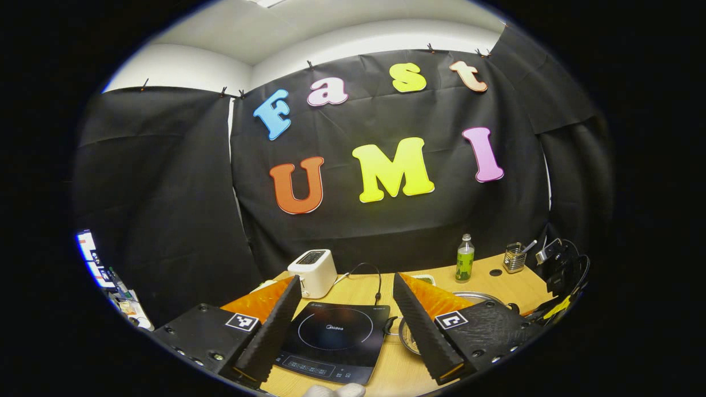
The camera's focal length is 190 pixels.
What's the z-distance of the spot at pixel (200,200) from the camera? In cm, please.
around 67.1 centimetres

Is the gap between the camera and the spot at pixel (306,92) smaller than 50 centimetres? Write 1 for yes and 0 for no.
0

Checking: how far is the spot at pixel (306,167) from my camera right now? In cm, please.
around 84.4 centimetres

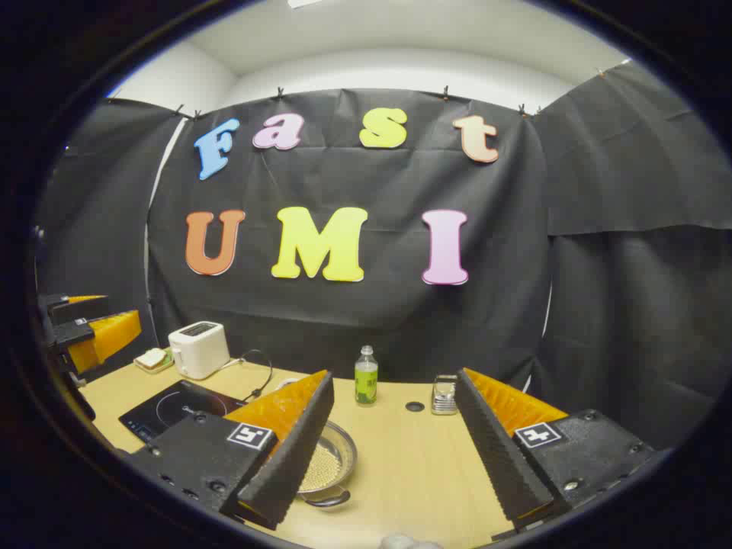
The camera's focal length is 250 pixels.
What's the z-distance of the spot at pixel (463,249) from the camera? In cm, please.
around 82.4 centimetres

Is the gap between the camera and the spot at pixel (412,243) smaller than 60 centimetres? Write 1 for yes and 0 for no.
0

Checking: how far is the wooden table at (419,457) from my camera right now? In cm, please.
around 37.1 centimetres

